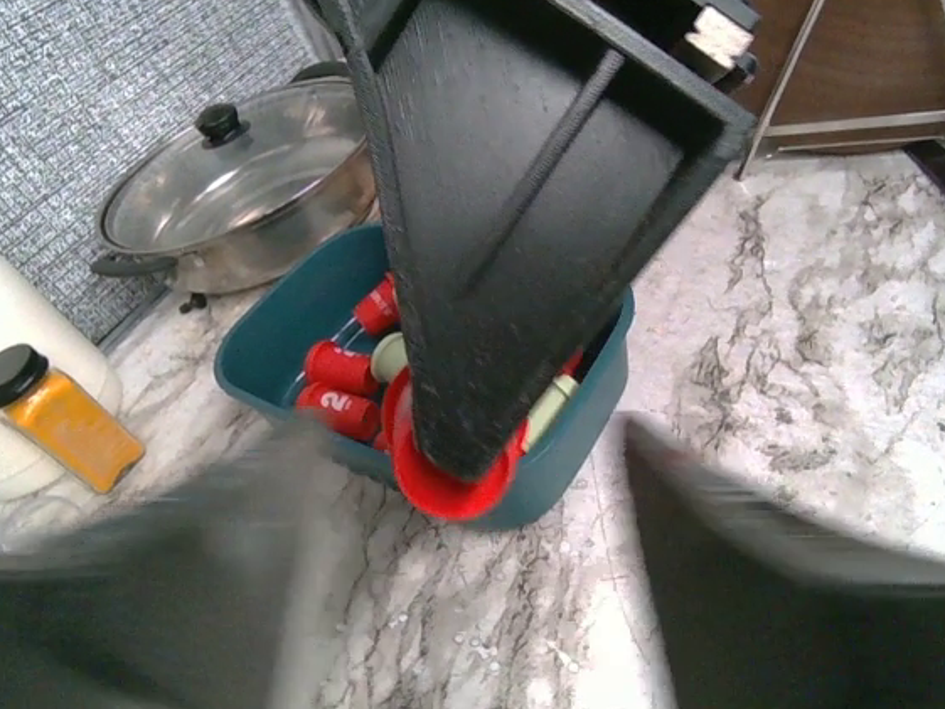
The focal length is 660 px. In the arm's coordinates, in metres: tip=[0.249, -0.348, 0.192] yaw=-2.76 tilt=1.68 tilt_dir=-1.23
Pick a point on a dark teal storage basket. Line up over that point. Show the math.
Dark teal storage basket: pixel (304, 309)
Spot straight below the gripper: (586, 702)
Gap right in the picture ≈ -0.161 m
Gap up in the picture ≈ 0.260 m
Picture right, in the arm's axes = (cos(yaw), sin(yaw)) = (cos(-2.76), sin(-2.76)) = (-0.928, -0.372)
Picture up, in the arm's axes = (-sin(yaw), cos(yaw)) = (0.372, -0.928)
Move = gap right · picture right + gap up · picture up = -0.161 · (-0.928, -0.372) + 0.260 · (0.372, -0.928) = (0.246, -0.181) m
Goal = tip + move = (0.249, -0.348) + (0.246, -0.181) = (0.495, -0.529) m
Distance to move = √(0.246² + (-0.181)²) = 0.305 m
Lined up already (within 0.02 m)? 0.305 ≥ 0.02, so no
